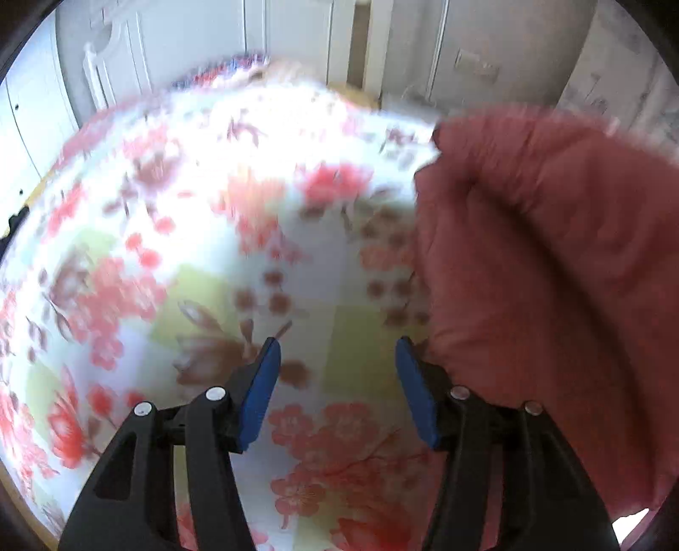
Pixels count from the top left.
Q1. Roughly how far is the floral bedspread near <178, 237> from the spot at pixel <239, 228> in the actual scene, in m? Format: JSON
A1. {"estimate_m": 0.045}

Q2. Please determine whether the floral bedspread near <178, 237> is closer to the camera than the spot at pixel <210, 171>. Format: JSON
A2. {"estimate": true}

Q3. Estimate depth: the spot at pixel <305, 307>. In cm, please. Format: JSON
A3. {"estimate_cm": 16.1}

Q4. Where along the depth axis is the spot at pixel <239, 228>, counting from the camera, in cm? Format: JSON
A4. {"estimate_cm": 17.7}

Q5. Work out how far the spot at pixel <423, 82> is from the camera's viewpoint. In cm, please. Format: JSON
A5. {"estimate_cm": 72.4}

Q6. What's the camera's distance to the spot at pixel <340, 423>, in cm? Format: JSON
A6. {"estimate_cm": 12.7}

